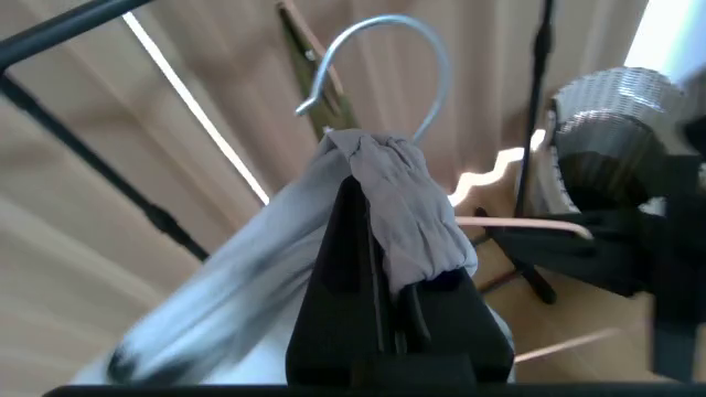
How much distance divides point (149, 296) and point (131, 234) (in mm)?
252

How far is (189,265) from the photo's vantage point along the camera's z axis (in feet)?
3.278

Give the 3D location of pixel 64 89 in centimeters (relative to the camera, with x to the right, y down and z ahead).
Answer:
(-46.4, -17.7, 58.1)

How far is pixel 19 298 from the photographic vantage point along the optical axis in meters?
0.782

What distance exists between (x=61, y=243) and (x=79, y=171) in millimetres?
190

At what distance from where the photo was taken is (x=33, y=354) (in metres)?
0.921

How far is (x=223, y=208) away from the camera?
0.938 meters

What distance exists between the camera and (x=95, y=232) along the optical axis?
2.532ft

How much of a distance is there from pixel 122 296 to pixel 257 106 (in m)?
0.631

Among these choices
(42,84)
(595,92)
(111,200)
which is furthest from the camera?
(595,92)

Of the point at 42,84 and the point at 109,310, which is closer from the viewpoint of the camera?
the point at 42,84

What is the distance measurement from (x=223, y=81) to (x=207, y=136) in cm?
13.0

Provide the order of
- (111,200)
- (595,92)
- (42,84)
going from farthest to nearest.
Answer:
(595,92) > (111,200) > (42,84)

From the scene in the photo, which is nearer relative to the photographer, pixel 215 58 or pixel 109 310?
pixel 215 58

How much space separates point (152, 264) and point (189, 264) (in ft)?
0.320

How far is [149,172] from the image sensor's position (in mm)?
751

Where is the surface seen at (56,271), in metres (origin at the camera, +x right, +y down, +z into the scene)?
(-0.647, 0.165, 0.788)

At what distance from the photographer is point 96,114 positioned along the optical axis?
2.063 ft

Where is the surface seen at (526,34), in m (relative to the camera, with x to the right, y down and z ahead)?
(0.467, -0.427, 0.927)

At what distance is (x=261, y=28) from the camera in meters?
0.679

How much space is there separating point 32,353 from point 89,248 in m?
0.398

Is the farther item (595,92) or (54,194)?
(595,92)

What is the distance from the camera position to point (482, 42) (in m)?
0.886
